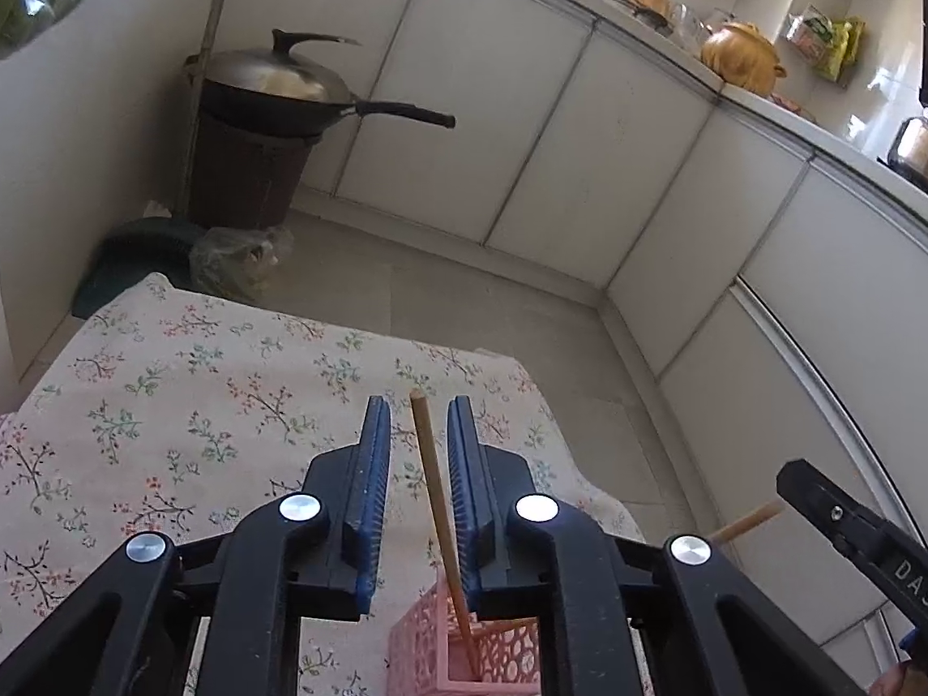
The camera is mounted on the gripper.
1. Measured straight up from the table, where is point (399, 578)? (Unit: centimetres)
0.0
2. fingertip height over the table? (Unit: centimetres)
24.6
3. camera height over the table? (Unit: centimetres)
34.3
